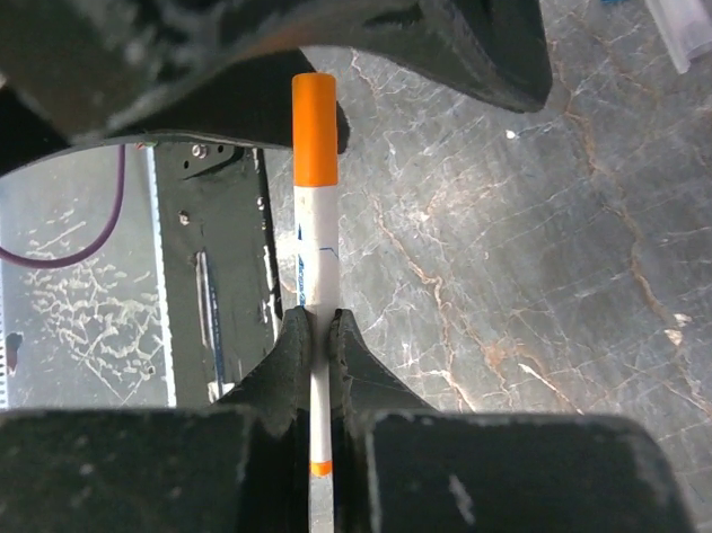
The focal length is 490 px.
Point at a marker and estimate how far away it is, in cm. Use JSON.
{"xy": [313, 85], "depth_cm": 13.2}
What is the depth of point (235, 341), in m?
0.346
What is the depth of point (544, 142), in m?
0.222
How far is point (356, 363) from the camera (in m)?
0.099
